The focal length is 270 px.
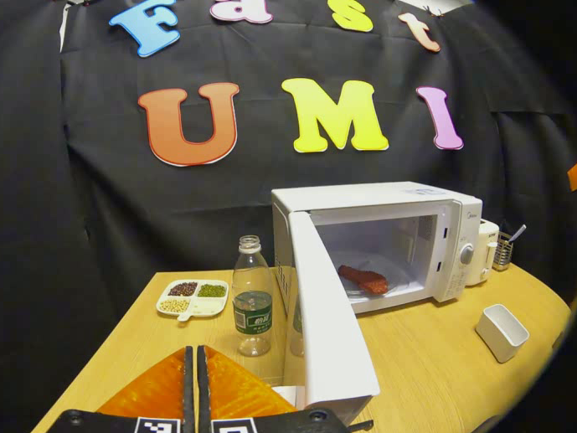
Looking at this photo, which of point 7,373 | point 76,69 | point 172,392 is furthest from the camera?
point 76,69

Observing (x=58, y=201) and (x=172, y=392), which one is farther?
(x=58, y=201)

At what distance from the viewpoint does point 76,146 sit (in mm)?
575

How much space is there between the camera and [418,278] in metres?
0.51

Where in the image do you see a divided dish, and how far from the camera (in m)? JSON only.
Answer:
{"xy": [193, 297], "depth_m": 0.523}

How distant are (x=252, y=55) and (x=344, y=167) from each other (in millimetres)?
502

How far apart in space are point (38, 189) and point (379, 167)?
103.3 centimetres

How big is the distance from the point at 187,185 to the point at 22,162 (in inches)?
18.89

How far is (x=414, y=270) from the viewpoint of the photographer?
52.4 cm

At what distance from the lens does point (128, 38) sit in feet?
1.93

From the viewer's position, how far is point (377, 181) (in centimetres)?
87.1

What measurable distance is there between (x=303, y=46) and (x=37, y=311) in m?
1.26

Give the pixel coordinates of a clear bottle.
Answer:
[252, 299]

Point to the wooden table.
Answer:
(422, 378)

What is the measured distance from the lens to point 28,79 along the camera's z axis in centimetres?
38.2

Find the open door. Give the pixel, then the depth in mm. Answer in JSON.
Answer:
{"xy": [330, 328], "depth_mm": 130}

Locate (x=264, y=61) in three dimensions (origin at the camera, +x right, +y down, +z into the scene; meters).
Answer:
(-0.032, -0.567, 0.740)

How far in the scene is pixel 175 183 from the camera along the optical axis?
2.317ft

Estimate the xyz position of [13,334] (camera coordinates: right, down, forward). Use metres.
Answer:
(-0.670, 0.354, 0.342)

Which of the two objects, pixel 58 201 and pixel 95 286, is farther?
pixel 95 286

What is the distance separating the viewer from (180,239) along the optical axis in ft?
2.38
